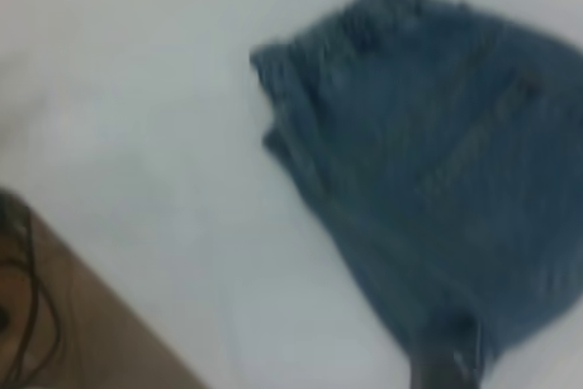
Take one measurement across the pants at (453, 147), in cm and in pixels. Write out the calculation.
Physical size: about 22.2 cm
Edge pixels: (333, 237), (581, 53)
Apparent size = sqrt((581 - 333)^2 + (237 - 53)^2) = 309 px
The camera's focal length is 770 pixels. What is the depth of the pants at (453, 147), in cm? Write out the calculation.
Distance from the camera = focal length * physical size / apparent size = 770 * 22.2 / 309 = 55.3 cm
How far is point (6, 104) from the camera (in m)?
0.617
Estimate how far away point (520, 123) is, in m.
0.538
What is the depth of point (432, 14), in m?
0.578
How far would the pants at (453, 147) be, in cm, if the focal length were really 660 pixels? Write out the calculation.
Distance from the camera = focal length * physical size / apparent size = 660 * 22.2 / 309 = 47.4 cm
